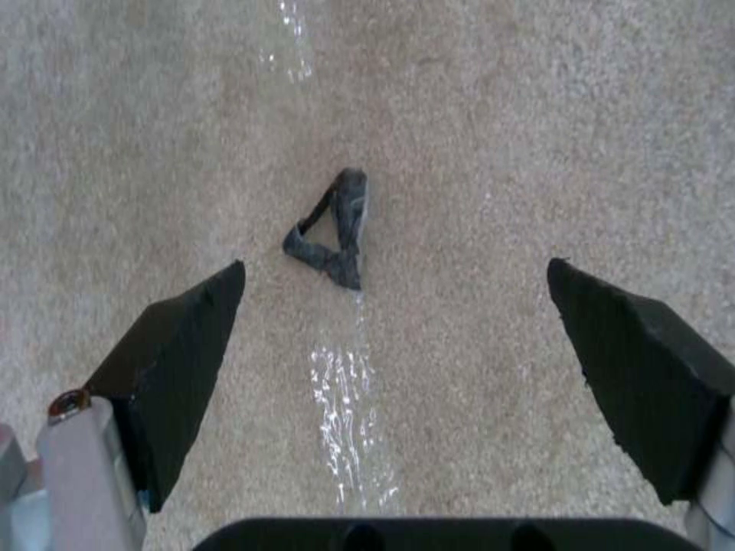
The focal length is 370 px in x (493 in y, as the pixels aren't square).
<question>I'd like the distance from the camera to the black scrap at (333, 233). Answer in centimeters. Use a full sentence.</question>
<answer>From where the picture was taken, the black scrap at (333, 233) is about 24.9 centimeters away.</answer>
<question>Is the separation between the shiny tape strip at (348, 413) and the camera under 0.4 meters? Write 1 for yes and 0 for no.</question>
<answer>1</answer>
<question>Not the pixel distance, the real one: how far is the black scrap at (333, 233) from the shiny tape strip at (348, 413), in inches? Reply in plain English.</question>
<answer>Straight-line distance, the black scrap at (333, 233) to the shiny tape strip at (348, 413): 3.5 inches.</answer>
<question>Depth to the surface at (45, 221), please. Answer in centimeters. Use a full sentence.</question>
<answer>The surface at (45, 221) has a depth from the camera of 30.6 centimeters.</answer>
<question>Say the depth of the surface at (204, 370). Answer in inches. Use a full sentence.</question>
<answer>The range from the camera to the surface at (204, 370) is 3.8 inches.</answer>
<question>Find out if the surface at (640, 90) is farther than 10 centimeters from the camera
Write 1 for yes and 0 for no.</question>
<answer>1</answer>
